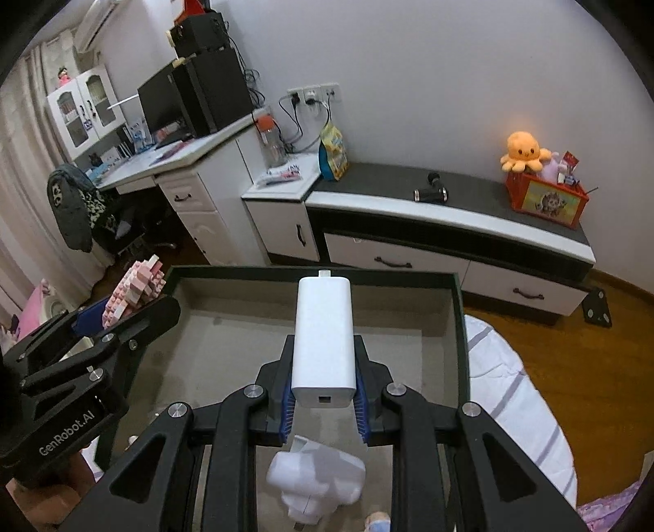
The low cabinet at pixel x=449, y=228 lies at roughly 75.0cm from the camera.
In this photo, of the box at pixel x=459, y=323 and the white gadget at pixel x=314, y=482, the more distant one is the box.
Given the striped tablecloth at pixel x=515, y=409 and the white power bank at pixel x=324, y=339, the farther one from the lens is the striped tablecloth.
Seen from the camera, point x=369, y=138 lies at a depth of 97.6cm.
